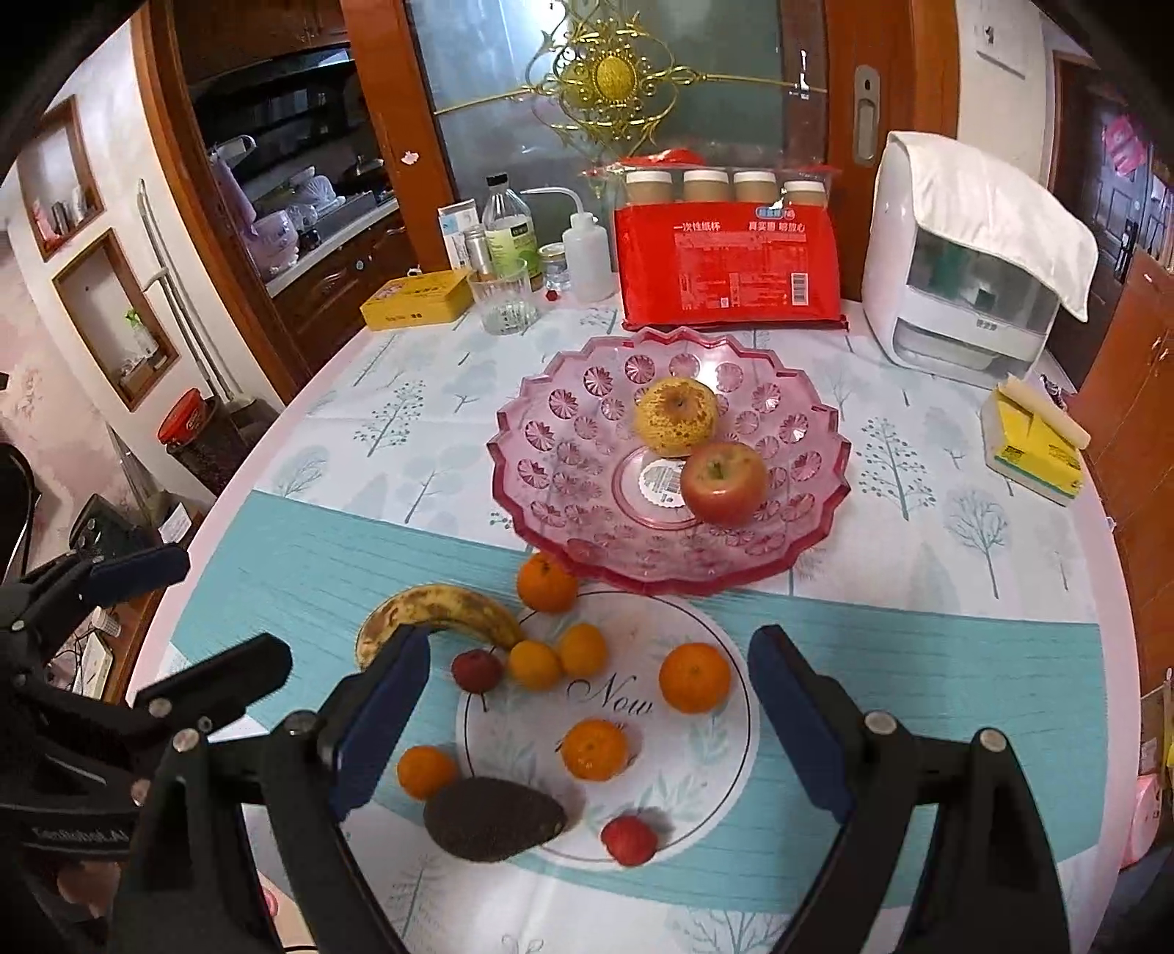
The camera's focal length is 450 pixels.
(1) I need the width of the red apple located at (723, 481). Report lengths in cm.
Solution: Just about 6.5 cm.
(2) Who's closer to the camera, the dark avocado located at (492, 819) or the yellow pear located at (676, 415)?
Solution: The closer one is the dark avocado.
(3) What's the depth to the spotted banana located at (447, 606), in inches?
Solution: The camera is 12.1 in from the spotted banana located at (447, 606).
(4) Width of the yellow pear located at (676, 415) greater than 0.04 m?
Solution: Yep
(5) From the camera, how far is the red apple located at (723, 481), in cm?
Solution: 30.2 cm, roughly.
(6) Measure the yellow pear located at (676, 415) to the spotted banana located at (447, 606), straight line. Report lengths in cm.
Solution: It's about 23.1 cm.
